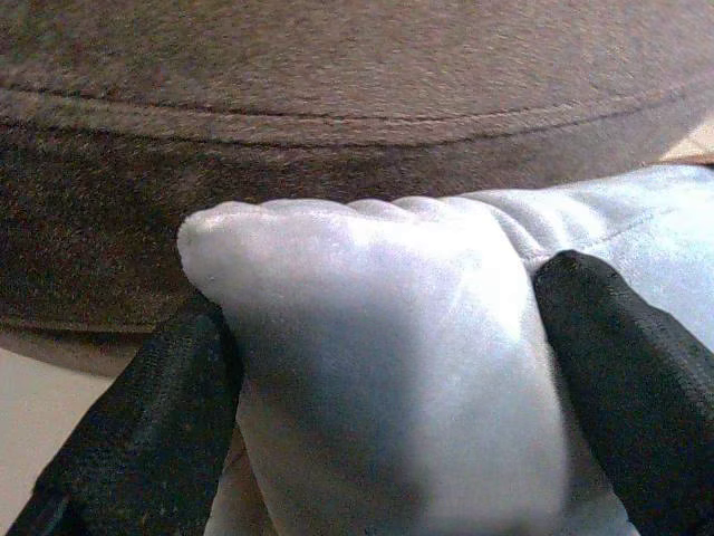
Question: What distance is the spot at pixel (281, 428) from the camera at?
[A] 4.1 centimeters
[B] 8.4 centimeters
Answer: B

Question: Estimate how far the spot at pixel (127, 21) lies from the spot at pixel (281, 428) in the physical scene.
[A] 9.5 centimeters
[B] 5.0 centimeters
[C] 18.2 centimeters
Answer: A

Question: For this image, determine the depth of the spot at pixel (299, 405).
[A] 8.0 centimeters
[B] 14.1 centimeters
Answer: A

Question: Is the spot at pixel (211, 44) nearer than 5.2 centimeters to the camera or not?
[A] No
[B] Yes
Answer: A

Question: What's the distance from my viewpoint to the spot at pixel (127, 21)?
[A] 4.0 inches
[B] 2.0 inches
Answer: A

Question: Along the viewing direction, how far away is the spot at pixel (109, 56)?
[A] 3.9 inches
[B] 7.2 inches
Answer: A

